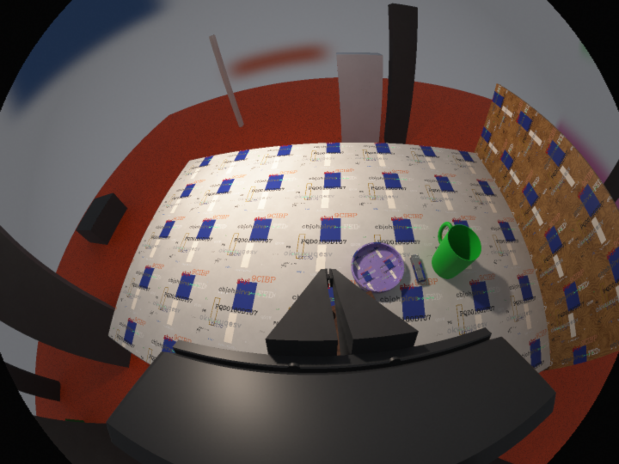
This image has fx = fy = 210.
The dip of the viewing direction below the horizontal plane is 55 deg.
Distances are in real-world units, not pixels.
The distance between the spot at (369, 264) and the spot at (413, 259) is 97 mm.
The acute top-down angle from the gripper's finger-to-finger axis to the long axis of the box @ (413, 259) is 86 deg.
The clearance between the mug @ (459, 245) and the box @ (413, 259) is 29 mm.
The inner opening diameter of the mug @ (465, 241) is 77 mm.
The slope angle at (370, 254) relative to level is 0 deg.
